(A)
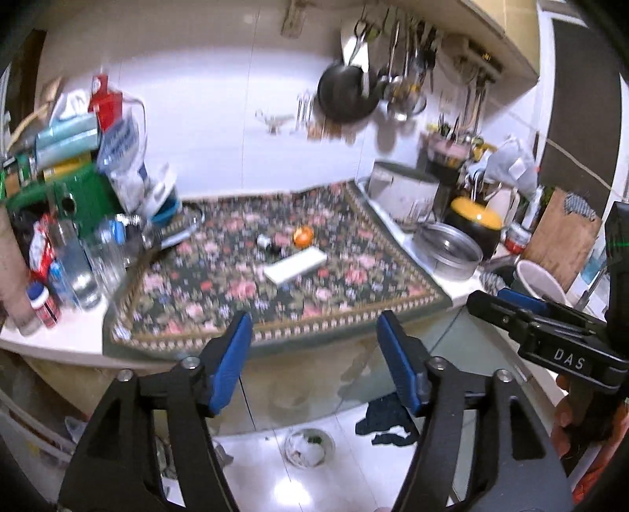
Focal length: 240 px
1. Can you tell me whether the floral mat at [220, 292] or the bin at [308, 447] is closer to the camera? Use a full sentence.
Comparing the floral mat at [220, 292] with the bin at [308, 447], the nearer to the camera is the floral mat.
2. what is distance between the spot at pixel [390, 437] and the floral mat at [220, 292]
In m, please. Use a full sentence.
The distance from the spot at pixel [390, 437] to the floral mat at [220, 292] is 0.999 meters.
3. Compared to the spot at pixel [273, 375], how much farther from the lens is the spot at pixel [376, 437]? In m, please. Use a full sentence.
The extra depth of the spot at pixel [376, 437] over the spot at pixel [273, 375] is 0.357 meters.
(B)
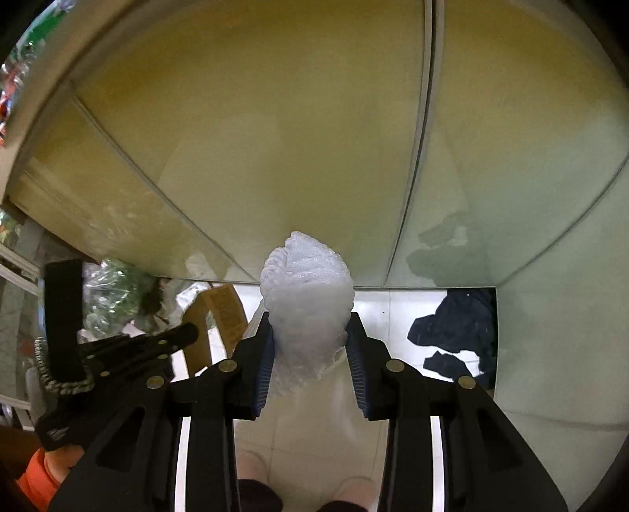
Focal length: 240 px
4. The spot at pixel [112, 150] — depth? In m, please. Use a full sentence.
The scene depth at the spot at pixel [112, 150] is 0.179 meters.
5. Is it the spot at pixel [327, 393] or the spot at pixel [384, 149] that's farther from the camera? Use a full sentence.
Of the spot at pixel [327, 393] and the spot at pixel [384, 149], the one with the larger depth is the spot at pixel [327, 393].
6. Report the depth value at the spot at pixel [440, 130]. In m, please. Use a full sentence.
The camera is separated from the spot at pixel [440, 130] by 0.145 meters.
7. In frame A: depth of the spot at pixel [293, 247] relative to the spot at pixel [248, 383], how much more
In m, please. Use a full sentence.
The spot at pixel [293, 247] is farther from the camera than the spot at pixel [248, 383] by 0.148 meters.
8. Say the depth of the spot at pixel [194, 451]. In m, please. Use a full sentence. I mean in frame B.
The distance between the camera and the spot at pixel [194, 451] comes out to 0.039 meters.
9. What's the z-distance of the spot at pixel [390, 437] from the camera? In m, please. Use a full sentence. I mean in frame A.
As far as I can tell, the spot at pixel [390, 437] is 0.831 meters from the camera.
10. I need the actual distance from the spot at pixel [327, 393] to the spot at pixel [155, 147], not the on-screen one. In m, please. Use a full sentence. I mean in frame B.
The real-world distance between the spot at pixel [327, 393] and the spot at pixel [155, 147] is approximately 0.628 meters.
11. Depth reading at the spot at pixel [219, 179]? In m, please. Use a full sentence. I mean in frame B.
In camera coordinates, the spot at pixel [219, 179] has a depth of 0.234 meters.
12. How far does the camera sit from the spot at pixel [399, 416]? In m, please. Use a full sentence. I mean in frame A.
The spot at pixel [399, 416] appears at a camera distance of 0.904 meters.
